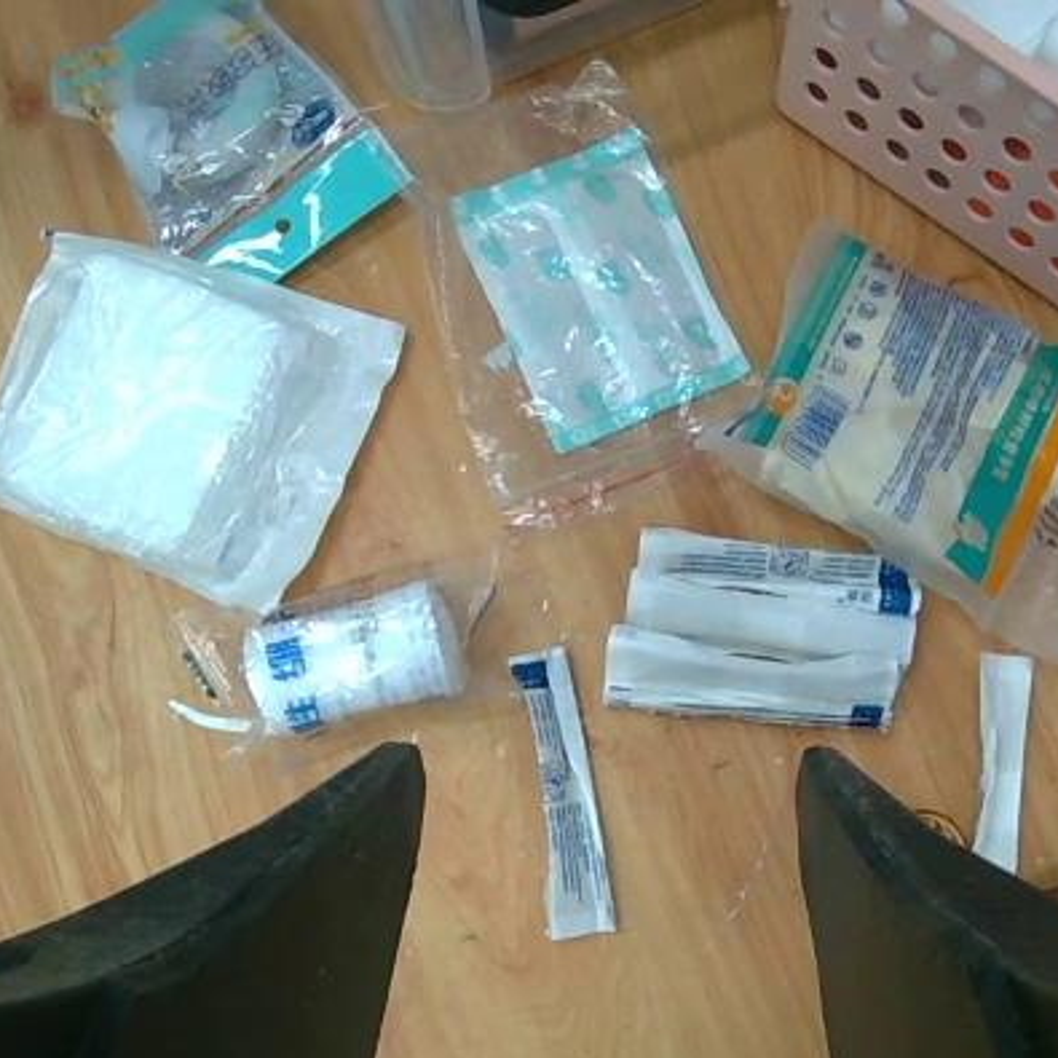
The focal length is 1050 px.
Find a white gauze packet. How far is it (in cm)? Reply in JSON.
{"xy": [180, 413], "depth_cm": 30.0}
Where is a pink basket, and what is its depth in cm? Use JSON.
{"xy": [970, 132], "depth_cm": 27.8}
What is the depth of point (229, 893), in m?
0.092
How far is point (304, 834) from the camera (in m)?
0.109
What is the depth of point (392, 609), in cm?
28.0
